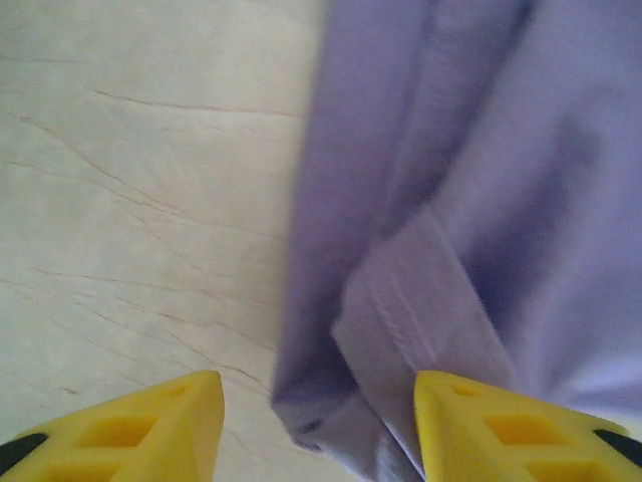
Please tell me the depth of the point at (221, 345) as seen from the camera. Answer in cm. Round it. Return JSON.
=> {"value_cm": 13}
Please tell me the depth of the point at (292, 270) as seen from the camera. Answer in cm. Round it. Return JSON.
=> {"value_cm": 13}
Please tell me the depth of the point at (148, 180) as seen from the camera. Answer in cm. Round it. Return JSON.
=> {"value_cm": 13}
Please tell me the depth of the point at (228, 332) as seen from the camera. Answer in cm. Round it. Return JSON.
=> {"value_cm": 13}
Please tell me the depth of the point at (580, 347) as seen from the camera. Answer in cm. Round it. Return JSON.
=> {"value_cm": 13}
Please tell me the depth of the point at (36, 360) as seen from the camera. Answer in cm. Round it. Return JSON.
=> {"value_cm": 14}
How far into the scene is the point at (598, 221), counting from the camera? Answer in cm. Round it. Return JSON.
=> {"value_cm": 12}
